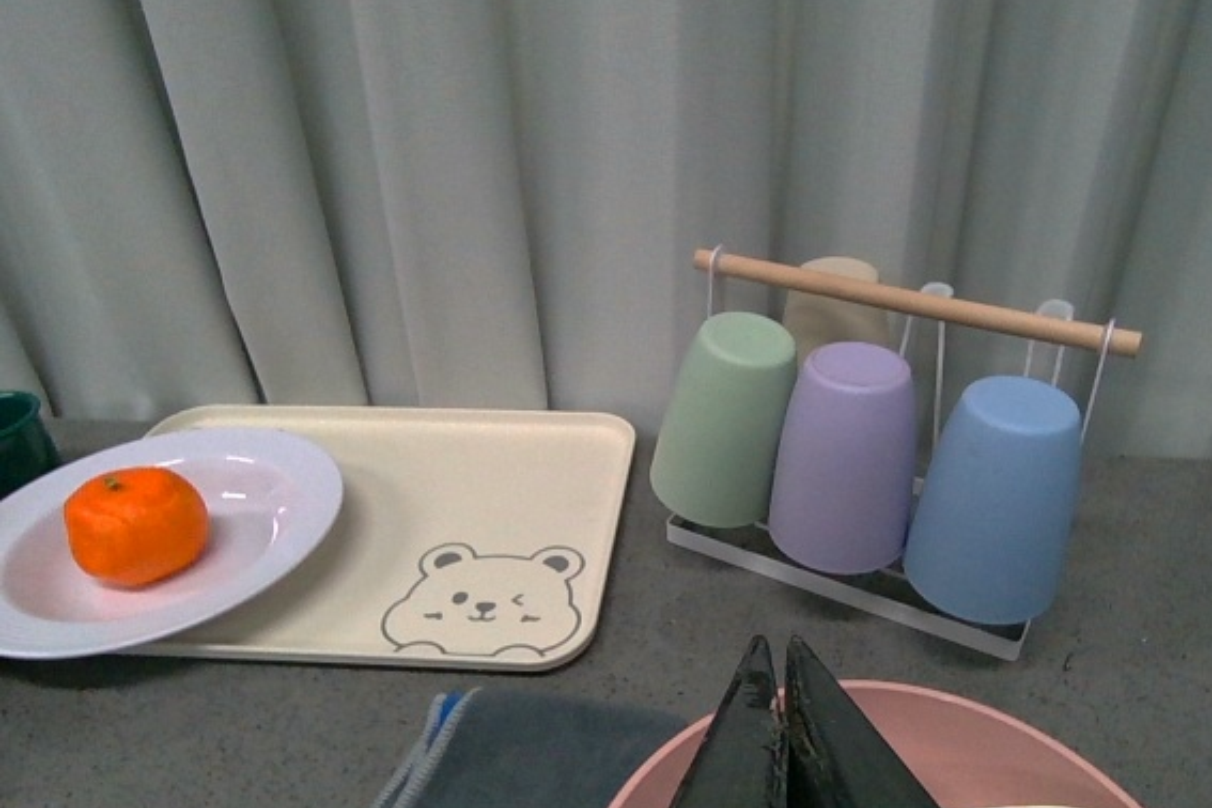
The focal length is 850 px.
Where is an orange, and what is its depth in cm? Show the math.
Pixel: (135, 520)
Edge pixels: (126, 468), (149, 581)
Apparent size = sqrt((149 - 126)**2 + (581 - 468)**2) = 115 px
Real size ~ 7.1 cm
Distance = focal length * real size / apparent size = 850 * 7.1 / 115 = 52.5 cm
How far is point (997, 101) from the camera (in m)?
0.574
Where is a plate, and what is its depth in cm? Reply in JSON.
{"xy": [268, 484], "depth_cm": 59.9}
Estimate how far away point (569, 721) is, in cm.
41.7
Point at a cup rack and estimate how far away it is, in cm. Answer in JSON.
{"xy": [881, 595], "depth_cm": 50.4}
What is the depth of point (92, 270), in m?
0.627
